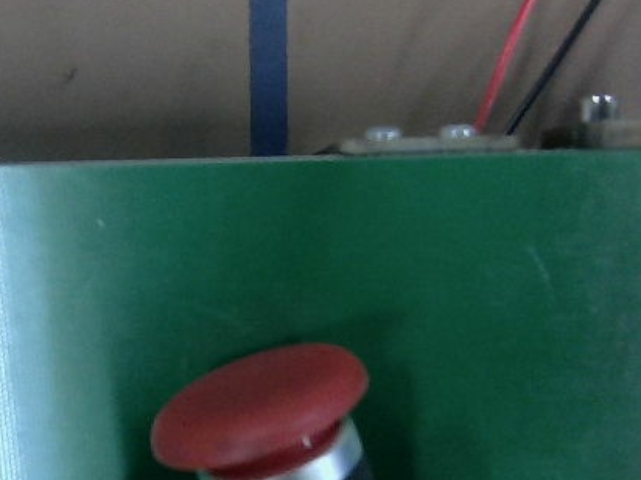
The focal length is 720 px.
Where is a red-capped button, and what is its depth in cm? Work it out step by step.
Position in the image: (251, 420)
Edge pixels: (153, 451), (367, 380)
Span in the image = sqrt((367 - 153)**2 + (451 - 380)**2) = 225 px
True span ~ 4.2 cm
Depth = focal length * true span / span in the image = 720 * 4.2 / 225 = 13.4 cm
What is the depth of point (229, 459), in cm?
12.7
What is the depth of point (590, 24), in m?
0.191
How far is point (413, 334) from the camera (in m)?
0.143
